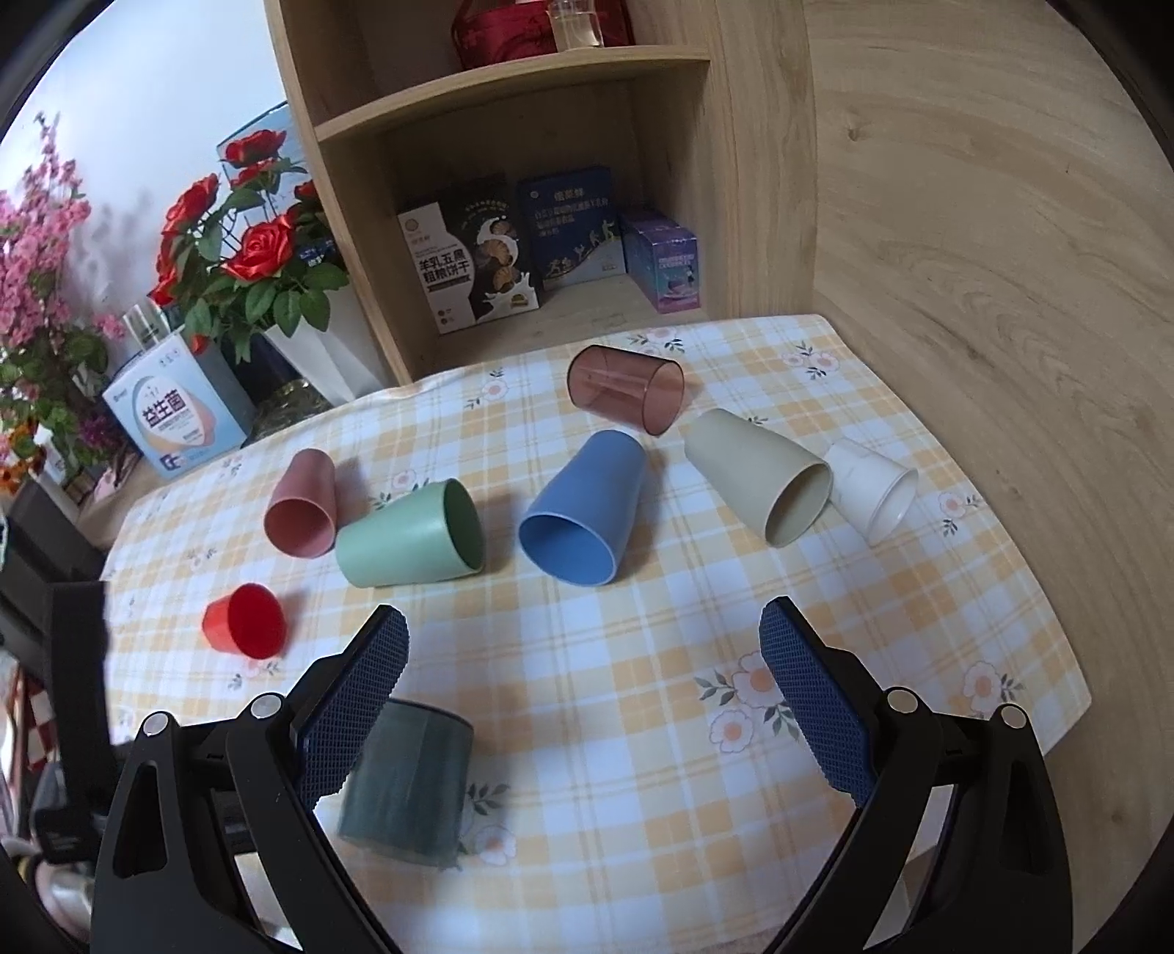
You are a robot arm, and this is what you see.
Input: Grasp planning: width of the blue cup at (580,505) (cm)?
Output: 6.3 centimetres
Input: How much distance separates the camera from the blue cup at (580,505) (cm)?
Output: 27.8 centimetres
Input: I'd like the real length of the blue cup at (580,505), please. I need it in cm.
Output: 11.6 centimetres
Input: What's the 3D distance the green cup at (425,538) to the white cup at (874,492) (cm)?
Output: 30.8 centimetres
